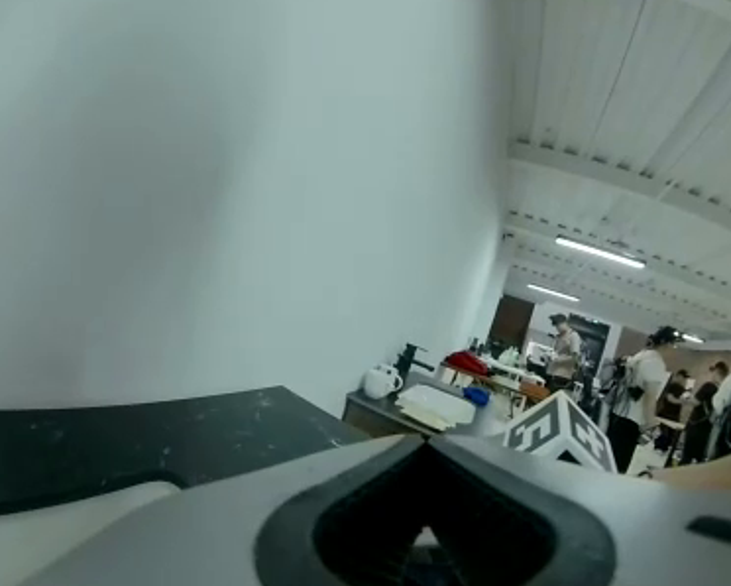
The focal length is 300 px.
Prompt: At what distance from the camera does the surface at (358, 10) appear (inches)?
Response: 16.1 in

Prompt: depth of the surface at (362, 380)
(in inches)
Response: 39.2 in

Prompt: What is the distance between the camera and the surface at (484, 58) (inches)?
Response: 39.0 in

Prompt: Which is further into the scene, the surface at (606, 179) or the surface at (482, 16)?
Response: the surface at (606, 179)

